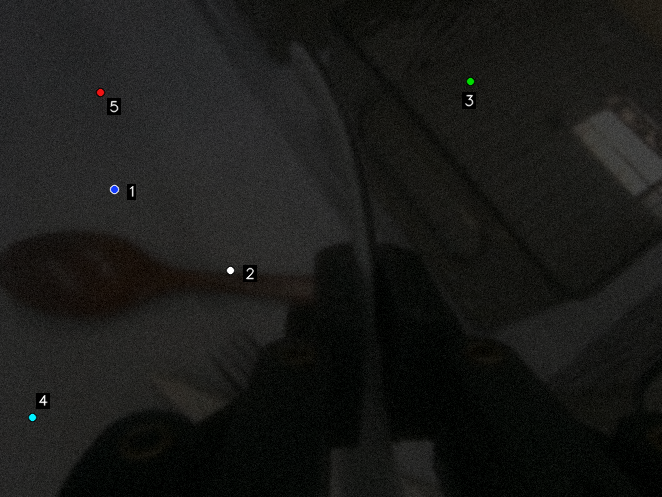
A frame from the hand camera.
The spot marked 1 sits 233 mm from the camera.
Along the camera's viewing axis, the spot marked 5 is 254 mm out.
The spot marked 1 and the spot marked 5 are 65 mm apart.
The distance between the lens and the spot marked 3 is 281 mm.
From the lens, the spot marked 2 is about 225 mm away.
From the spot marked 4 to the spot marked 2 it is 106 mm.
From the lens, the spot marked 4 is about 192 mm away.
